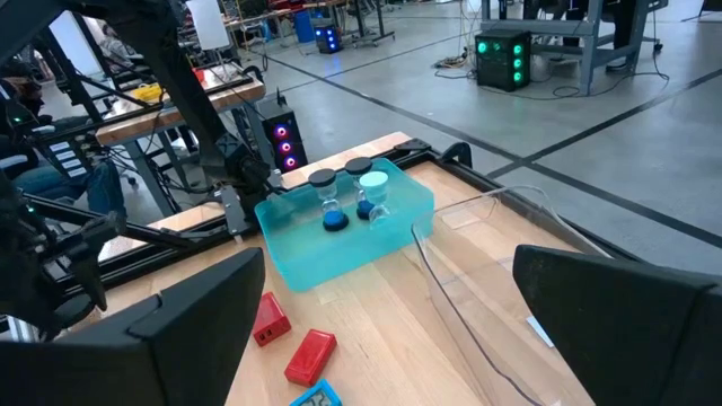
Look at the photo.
The point at [613, 296] sits 0.07 m from the camera.
As far as I can tell, the point at [158, 288] is 0.60 m from the camera.
In this photo, of the point at [116, 103] and the point at [446, 144], the more distant one is the point at [446, 144].
In camera coordinates, the point at [519, 156] has a depth of 2.38 m.
